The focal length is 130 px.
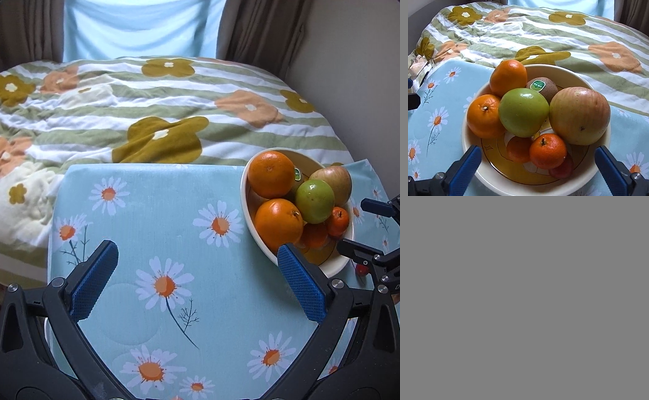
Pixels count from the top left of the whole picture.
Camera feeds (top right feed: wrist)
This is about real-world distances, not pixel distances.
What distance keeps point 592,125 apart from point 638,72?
0.577 meters

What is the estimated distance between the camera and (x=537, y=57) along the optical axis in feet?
1.756

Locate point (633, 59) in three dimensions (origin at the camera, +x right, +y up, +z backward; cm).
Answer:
(51.2, 20.5, -49.9)

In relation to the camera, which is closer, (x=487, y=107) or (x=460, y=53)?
(x=487, y=107)

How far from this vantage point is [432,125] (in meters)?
0.220

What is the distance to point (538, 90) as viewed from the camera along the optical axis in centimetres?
17.8

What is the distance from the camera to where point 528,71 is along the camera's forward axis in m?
0.222

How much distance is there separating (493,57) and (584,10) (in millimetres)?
1063

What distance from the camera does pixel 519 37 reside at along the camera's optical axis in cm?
70.6

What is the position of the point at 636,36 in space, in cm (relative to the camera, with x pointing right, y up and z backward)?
(73.2, 45.2, -64.0)

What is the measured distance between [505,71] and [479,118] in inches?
2.68

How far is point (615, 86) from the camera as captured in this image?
0.437 metres

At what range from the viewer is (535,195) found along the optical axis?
0.371 feet

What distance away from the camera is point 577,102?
0.122 meters

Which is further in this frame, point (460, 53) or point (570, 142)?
point (460, 53)

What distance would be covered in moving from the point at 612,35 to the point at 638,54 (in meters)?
0.195

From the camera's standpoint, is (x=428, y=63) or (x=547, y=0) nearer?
(x=428, y=63)
